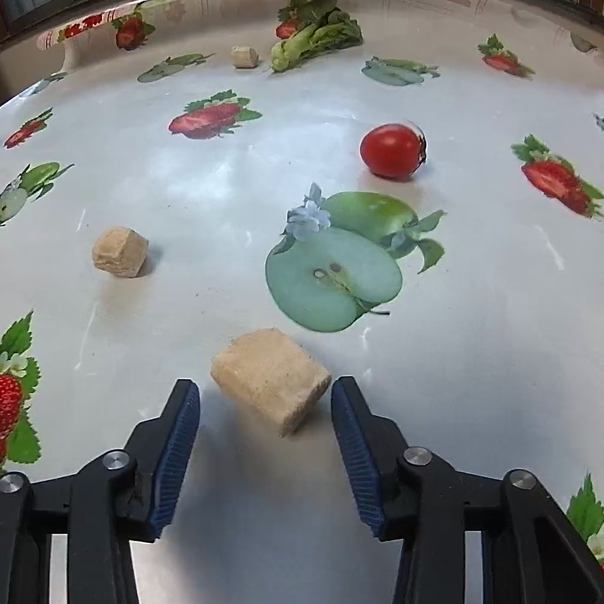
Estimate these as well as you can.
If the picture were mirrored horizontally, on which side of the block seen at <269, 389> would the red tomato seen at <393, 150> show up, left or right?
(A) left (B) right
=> A
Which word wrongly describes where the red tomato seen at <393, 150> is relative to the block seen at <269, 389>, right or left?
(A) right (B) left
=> B
